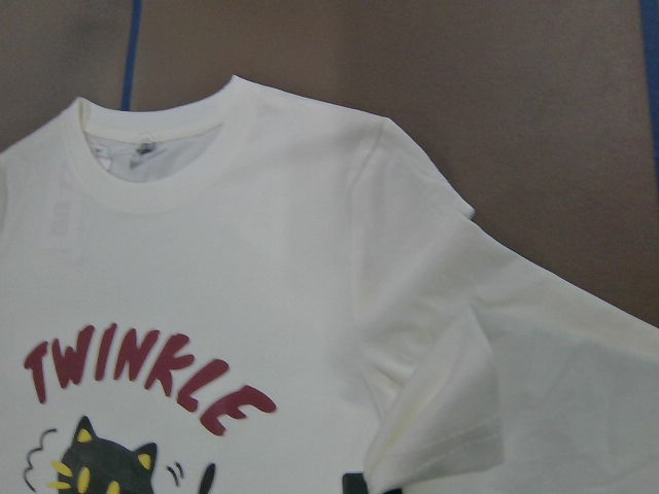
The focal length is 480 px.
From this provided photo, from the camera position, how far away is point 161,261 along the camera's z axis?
375mm

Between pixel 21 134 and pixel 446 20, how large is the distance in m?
0.412

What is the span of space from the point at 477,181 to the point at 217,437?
0.245 m

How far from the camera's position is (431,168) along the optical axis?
31.2 centimetres

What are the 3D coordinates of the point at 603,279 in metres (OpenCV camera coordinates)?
(0.153, 0.019, 0.266)

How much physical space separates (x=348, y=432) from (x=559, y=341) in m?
0.136

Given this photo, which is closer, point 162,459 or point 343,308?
point 343,308

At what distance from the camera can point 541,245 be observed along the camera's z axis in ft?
0.922

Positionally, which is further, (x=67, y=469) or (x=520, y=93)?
(x=67, y=469)

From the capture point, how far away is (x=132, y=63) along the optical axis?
0.431m

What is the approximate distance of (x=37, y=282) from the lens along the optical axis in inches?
16.44

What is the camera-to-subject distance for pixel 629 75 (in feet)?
0.920

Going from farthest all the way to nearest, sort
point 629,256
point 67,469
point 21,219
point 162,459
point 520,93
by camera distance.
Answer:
1. point 21,219
2. point 67,469
3. point 162,459
4. point 520,93
5. point 629,256

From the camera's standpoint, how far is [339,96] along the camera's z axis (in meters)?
0.348

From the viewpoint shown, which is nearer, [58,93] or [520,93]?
[520,93]

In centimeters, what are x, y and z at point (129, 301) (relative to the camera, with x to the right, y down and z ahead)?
(-16.0, 4.4, 37.7)

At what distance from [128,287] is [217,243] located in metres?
0.087

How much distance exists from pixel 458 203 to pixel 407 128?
65 mm

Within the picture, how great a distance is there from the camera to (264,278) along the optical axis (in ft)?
1.116

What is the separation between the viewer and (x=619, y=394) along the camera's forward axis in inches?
9.98

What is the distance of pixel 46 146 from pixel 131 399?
25.8cm

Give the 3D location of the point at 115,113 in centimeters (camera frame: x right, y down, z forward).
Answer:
(-19.3, -11.8, 42.6)

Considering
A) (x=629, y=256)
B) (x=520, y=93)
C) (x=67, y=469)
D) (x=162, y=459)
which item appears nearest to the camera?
(x=629, y=256)
